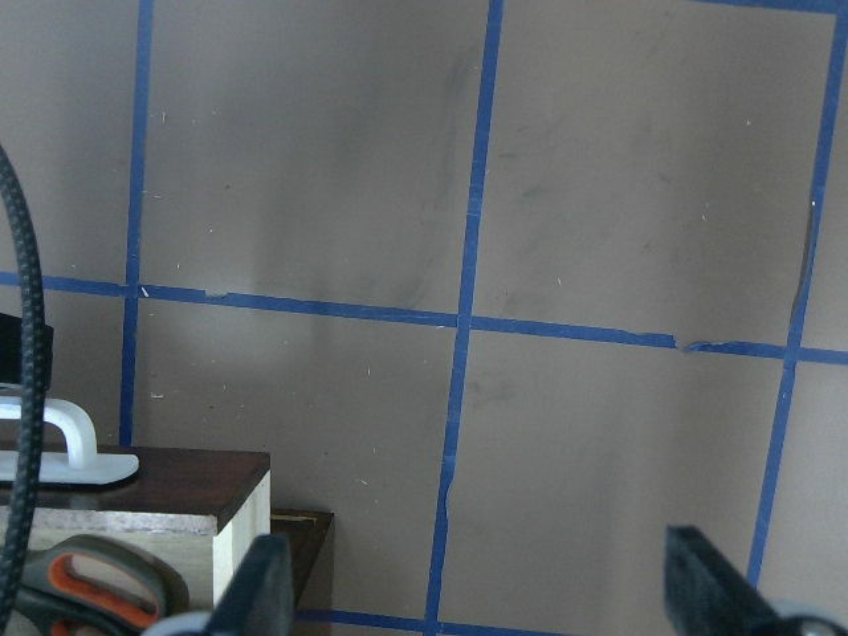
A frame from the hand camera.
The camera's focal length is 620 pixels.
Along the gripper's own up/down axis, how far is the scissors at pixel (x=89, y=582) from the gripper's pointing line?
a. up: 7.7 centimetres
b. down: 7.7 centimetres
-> b.
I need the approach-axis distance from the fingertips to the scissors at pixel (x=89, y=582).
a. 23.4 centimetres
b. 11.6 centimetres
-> b.
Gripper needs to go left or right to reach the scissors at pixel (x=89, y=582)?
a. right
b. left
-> b.
